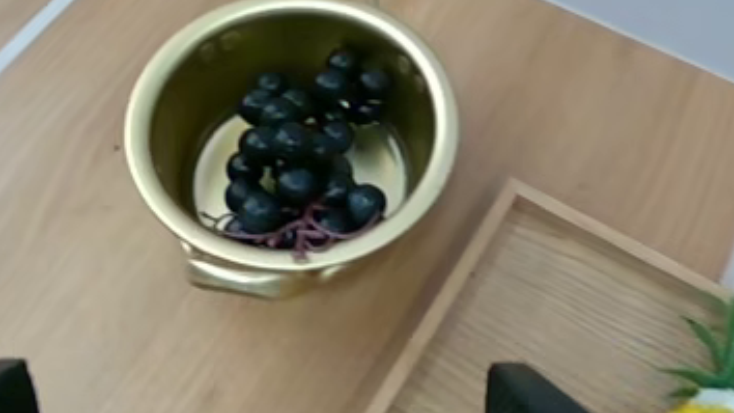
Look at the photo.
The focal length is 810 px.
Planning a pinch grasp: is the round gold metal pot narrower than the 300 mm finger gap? yep
